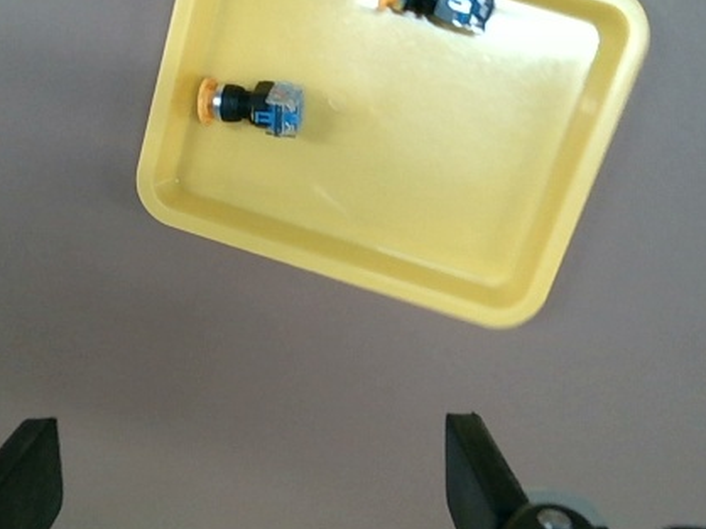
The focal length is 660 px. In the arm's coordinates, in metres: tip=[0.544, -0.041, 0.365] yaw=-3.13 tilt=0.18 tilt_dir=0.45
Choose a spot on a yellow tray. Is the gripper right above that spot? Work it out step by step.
Yellow tray: at (433, 181)
Where the gripper would land: (352, 176)
Offset right in the image ≈ 0.064 m
Offset up in the image ≈ -0.004 m
Image right, in the arm's axes = (cos(yaw), sin(yaw)) = (cos(-3.13), sin(-3.13)) = (-1.000, -0.012)
Image up, in the arm's axes = (-sin(yaw), cos(yaw)) = (0.012, -1.000)
Move = offset right × image right + offset up × image up = 0.064 × (-1.000, -0.012) + (-0.004) × (0.012, -1.000) = (-0.064, 0.003) m
New position = tip + move = (0.544, -0.041) + (-0.064, 0.003) = (0.480, -0.038) m
Length of the move = √((-0.064)² + 0.003²) = 0.064 m
Lined up (within 0.02 m)? 0.064 ≥ 0.02, so no
